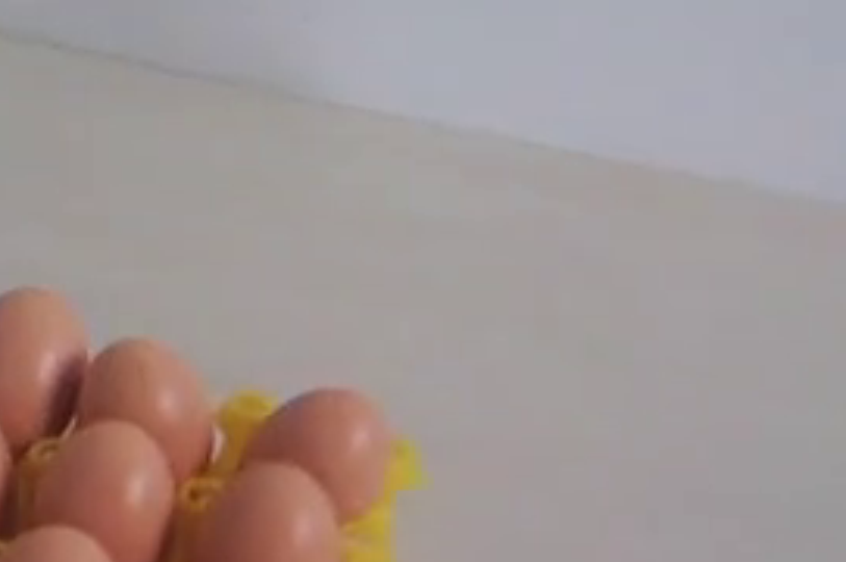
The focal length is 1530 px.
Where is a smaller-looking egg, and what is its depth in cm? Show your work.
Location: (104, 485)
Edge pixels: (56, 453), (168, 532)
Apparent size = sqrt((168 - 56)^2 + (532 - 453)^2) = 137 px
Real size: about 3.9 cm
Distance from the camera = focal length * real size / apparent size = 1530 * 3.9 / 137 = 43.6 cm
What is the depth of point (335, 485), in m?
0.455
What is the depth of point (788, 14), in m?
0.666
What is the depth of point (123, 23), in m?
0.750
